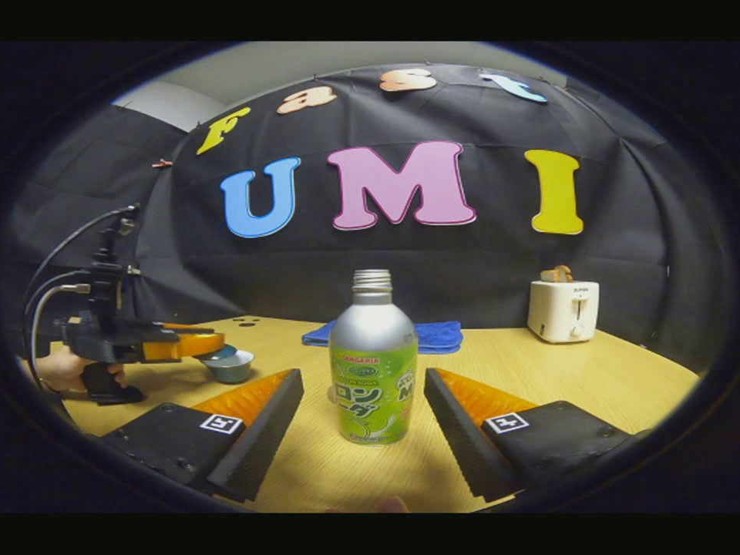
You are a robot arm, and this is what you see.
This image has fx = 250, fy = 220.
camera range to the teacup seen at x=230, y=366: 28 centimeters
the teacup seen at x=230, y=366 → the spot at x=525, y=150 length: 81 centimeters
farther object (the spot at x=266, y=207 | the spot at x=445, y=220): the spot at x=266, y=207
